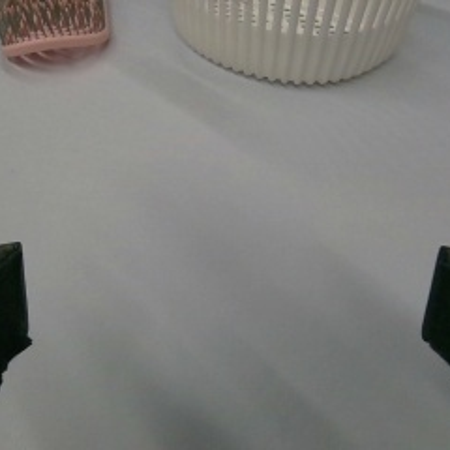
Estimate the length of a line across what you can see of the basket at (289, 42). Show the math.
Real size ≈ 12.1 cm
Edge pixels: (186, 42), (398, 42)
Apparent size = 398 − 186 = 212 px
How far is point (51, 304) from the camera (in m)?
0.15
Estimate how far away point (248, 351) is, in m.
0.14
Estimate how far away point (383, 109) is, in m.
0.21
